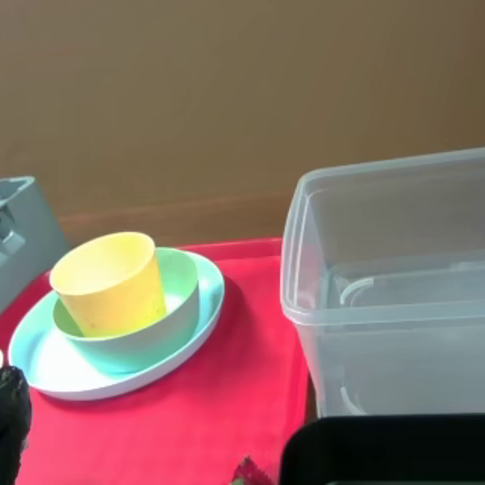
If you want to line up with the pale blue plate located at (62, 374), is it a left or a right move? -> Left
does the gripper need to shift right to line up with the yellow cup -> No
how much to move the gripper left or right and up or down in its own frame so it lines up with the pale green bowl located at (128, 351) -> Left: 10 centimeters, down: 16 centimeters
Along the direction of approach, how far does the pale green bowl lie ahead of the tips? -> ~20 centimeters
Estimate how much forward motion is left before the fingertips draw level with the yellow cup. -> ~23 centimeters
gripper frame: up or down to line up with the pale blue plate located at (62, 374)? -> Down
